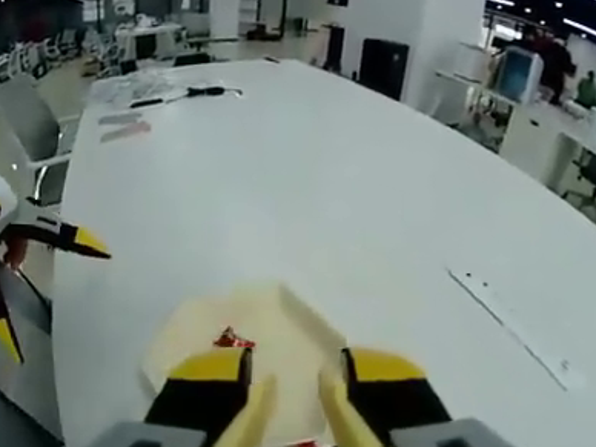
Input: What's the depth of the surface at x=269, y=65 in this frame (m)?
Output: 1.60m
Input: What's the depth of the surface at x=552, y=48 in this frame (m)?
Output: 2.63m
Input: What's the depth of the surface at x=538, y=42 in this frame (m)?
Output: 2.78m
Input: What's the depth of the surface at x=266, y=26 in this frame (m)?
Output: 5.83m
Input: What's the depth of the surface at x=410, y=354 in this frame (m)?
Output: 0.36m
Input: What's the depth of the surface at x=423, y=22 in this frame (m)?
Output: 2.21m
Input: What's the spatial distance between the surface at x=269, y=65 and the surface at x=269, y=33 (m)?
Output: 5.33m
